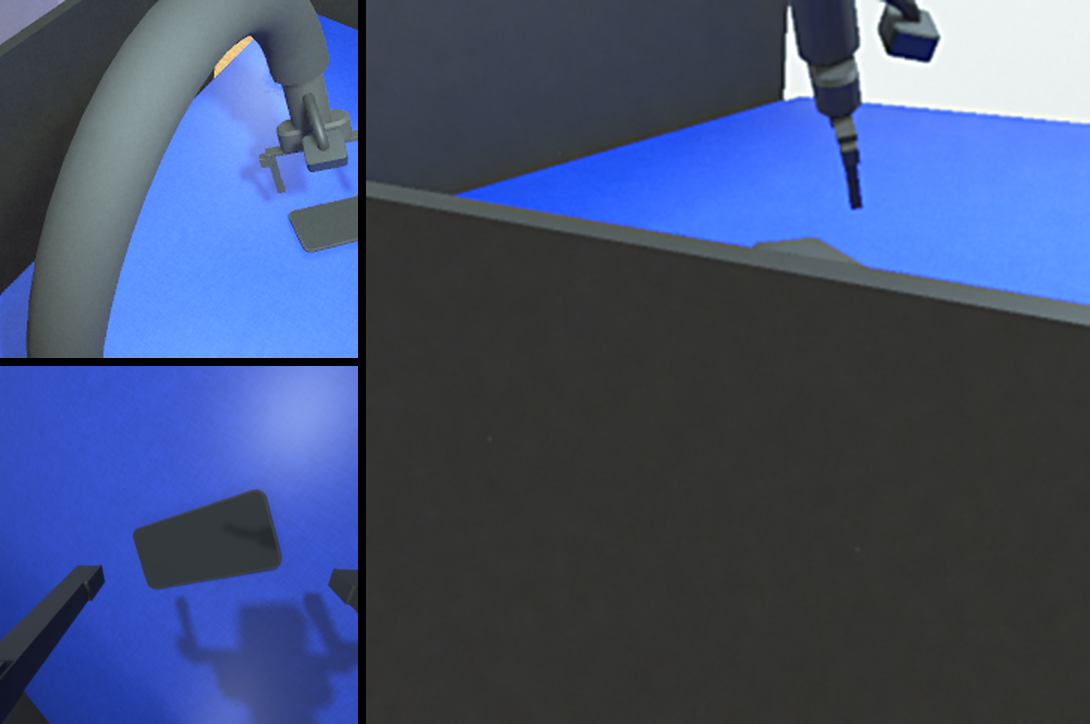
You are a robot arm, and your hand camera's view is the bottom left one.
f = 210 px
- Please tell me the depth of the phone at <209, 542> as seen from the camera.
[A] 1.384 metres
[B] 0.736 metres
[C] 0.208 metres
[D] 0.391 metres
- C
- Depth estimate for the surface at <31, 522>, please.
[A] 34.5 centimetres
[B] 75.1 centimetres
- A
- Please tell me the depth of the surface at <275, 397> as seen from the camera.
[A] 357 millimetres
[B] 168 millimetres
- B
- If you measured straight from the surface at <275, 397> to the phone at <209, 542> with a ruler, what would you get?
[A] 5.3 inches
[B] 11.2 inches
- A
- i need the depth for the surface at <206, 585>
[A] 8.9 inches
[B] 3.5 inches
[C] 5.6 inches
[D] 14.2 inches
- A
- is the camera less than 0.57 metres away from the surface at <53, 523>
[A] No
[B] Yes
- B
